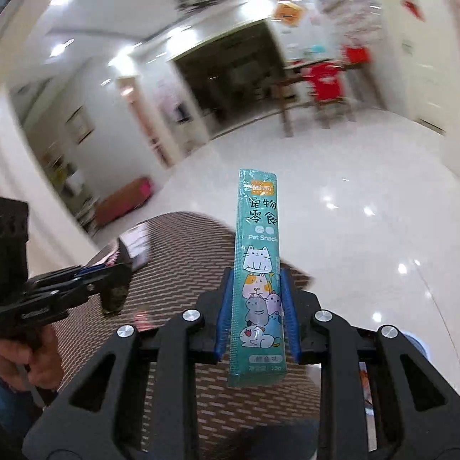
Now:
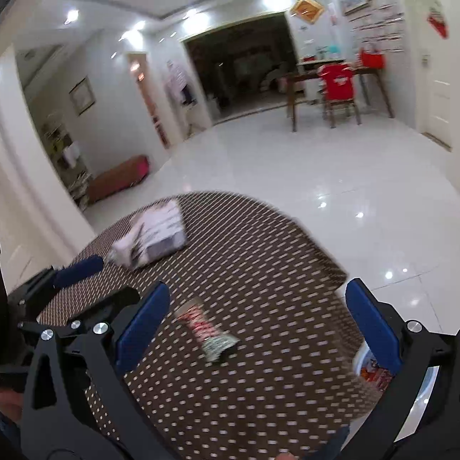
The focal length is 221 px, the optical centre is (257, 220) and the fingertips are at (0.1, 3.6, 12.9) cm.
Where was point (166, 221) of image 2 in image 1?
[136, 241]
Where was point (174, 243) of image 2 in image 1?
[139, 259]
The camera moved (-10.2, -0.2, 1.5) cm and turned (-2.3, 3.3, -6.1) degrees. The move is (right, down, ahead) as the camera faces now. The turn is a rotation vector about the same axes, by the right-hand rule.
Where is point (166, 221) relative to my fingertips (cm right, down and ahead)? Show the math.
In image 1: (136, 241)
Lens distortion: too large to triangulate
Estimated depth ≈ 31.8 cm
Right of the camera ≈ -13.9 cm
Down from the camera ≈ 0.1 cm
Offset = (right, down, depth) - fingertips = (-13.9, 0.1, 31.8) - (0.1, 3.6, 12.9) = (-14.0, -3.5, 18.9) cm
Between the fingers? no
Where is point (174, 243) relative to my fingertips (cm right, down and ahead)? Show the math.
In image 1: (139, 259)
Lens distortion: too large to triangulate
Estimated depth ≈ 30.2 cm
Right of the camera ≈ -12.0 cm
Down from the camera ≈ 3.2 cm
Offset = (right, down, depth) - fingertips = (-12.0, 3.2, 30.2) - (0.1, 3.6, 12.9) = (-12.1, -0.4, 17.3) cm
Between the fingers? no
